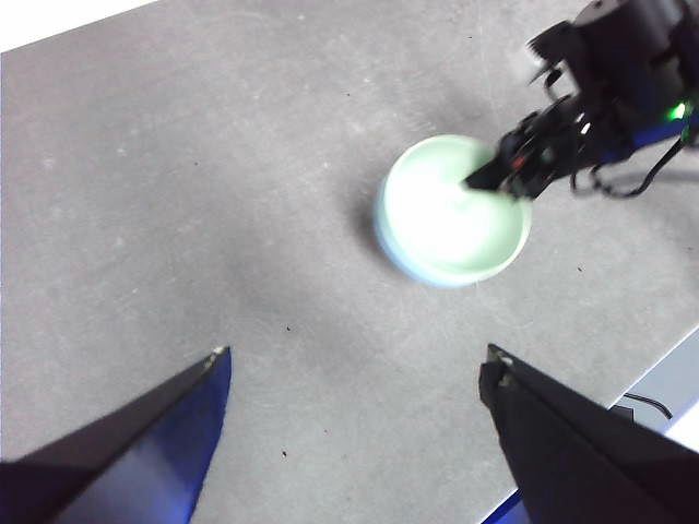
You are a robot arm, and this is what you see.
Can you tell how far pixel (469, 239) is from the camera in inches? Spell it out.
twenty-one inches

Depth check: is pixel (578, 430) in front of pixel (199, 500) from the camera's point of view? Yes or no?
yes

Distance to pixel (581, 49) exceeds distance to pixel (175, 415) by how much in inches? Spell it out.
eleven inches

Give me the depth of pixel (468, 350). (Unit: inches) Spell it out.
twenty-one inches

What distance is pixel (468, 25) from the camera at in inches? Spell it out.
thirty inches

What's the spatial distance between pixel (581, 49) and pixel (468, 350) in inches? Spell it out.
twelve inches

